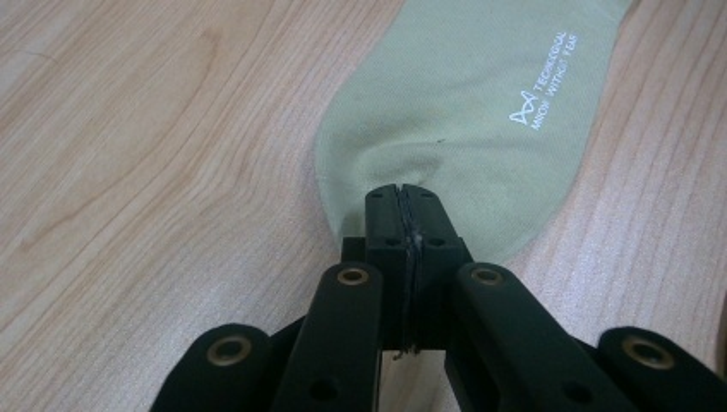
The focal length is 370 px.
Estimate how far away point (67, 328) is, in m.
0.109
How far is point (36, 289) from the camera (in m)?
0.114
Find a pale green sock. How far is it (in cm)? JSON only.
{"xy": [460, 114], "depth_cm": 12.3}
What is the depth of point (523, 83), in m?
0.128
